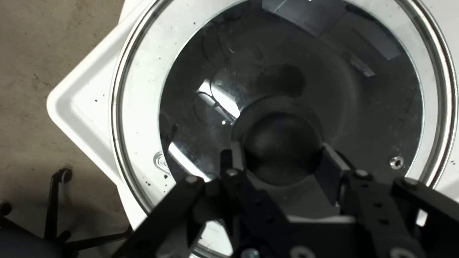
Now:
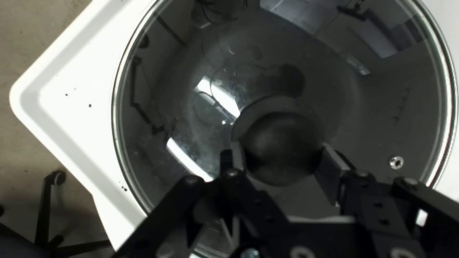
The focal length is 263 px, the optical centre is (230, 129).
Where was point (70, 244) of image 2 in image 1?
[78, 239]
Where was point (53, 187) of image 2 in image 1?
[61, 185]
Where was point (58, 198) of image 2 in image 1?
[65, 195]
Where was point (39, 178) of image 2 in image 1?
[46, 176]
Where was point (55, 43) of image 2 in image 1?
[89, 56]
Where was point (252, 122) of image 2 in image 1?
moved
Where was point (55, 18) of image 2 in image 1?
[60, 20]
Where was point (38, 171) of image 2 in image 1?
[45, 169]
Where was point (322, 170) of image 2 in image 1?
on the gripper
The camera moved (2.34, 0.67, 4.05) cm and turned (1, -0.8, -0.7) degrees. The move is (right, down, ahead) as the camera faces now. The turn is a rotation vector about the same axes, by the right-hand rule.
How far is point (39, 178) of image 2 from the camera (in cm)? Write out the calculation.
Match in image 1: (46, 176)
Lens distortion: small
Without the rotation = (46, 176) rotated by (-1, 0.8, 0.7) degrees = (50, 178)
Parallax in x = 50 - 39 = 11 px
Pixels from centre = 50 - 230 = -180 px
Depth = (focal length · move right - pixels from centre · move ahead) / parallax = (263 · 2.34 - (-180) · 4.05) / 11 = (615.42 - (-729)) / 11 = 1344.42 / 11 = 122.2 cm
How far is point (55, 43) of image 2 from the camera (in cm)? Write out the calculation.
Match in image 1: (89, 56)
Lens distortion: small
Without the rotation = (89, 56) rotated by (-1, 0.8, 0.7) degrees = (95, 60)
Parallax in x = 95 - 55 = 40 px
Pixels from centre = 95 - 230 = -135 px
Depth = (focal length · move right - pixels from centre · move ahead) / parallax = (263 · 2.34 - (-135) · 4.05) / 40 = (615.42 - (-546.75)) / 40 = 1162.17 / 40 = 29.1 cm
